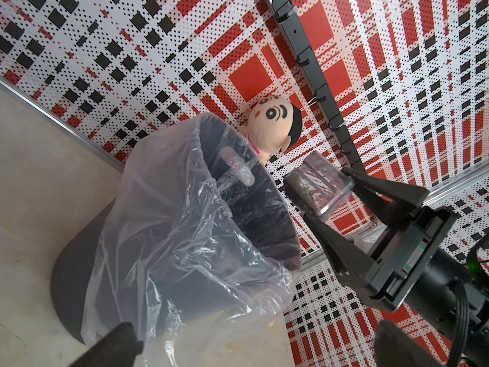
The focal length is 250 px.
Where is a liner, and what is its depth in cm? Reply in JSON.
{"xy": [188, 244], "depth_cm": 20.1}
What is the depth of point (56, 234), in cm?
37.1
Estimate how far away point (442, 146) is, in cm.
72.7
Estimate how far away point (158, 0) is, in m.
0.41
